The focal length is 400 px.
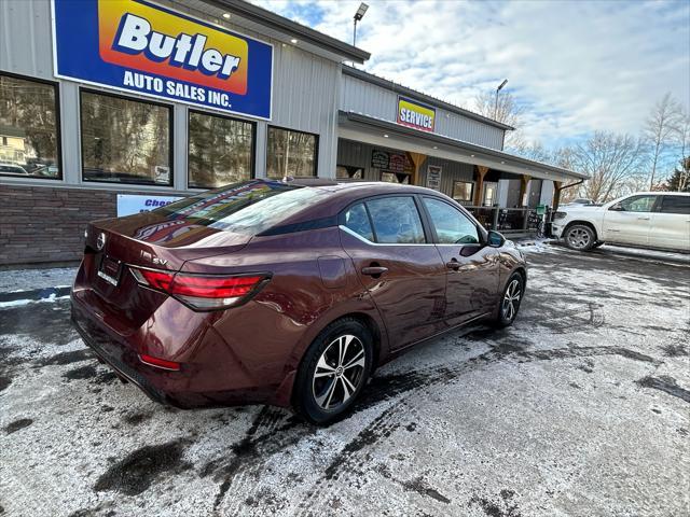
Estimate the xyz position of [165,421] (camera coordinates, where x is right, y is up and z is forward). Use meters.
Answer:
(-1.10, -1.00, 2.44)

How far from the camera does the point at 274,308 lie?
2064 mm

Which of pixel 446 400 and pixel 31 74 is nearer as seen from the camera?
pixel 446 400

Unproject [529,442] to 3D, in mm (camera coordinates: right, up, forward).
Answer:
(1156, -1149, 2482)

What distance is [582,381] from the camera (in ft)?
11.0

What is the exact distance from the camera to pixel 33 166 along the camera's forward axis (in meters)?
5.65

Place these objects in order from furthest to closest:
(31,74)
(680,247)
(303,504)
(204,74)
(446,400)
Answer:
1. (680,247)
2. (204,74)
3. (31,74)
4. (446,400)
5. (303,504)

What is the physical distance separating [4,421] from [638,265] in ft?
40.3

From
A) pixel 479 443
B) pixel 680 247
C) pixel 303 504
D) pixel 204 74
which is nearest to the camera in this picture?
pixel 303 504

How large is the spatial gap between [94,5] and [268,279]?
620cm

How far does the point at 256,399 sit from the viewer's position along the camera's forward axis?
2156mm

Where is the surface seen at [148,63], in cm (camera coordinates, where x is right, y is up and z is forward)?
(-316, 314, 638)

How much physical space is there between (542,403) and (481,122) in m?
17.1

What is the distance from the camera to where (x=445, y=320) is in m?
3.37

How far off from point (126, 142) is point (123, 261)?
5239 millimetres

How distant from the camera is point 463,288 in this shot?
3.49 metres

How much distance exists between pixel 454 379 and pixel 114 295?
99.3 inches

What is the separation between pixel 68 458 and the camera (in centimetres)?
209

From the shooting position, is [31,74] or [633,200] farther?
[633,200]

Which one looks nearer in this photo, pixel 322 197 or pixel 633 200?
pixel 322 197

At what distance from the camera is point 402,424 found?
257 cm

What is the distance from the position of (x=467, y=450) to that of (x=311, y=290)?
1.34 metres

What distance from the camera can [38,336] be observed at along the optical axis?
3.54 m
